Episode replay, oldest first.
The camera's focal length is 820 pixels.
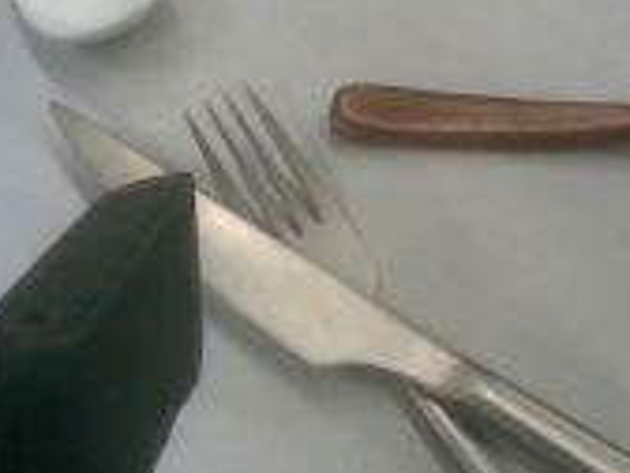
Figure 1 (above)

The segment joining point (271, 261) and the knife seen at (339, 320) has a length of 2.2 centimeters.
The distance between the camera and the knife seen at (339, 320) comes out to 18.7 centimeters.
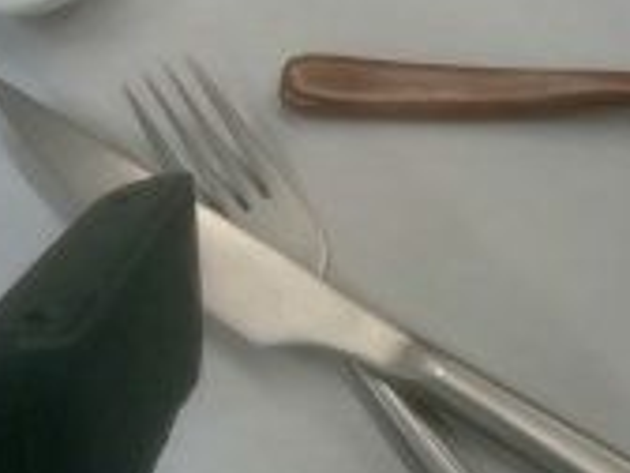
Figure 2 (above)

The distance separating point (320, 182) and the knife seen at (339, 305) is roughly 3.7 centimeters.
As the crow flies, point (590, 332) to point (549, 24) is 8.5 centimeters.
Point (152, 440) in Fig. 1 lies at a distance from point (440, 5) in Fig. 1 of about 17.8 centimeters.
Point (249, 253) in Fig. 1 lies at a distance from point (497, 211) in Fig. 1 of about 6.3 centimeters.
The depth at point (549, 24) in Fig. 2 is 21.1 centimeters.
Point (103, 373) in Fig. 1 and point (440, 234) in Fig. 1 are 14.1 centimeters apart.
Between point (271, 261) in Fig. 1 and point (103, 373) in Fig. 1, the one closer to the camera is point (103, 373) in Fig. 1.
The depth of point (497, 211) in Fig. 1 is 20.4 centimeters.
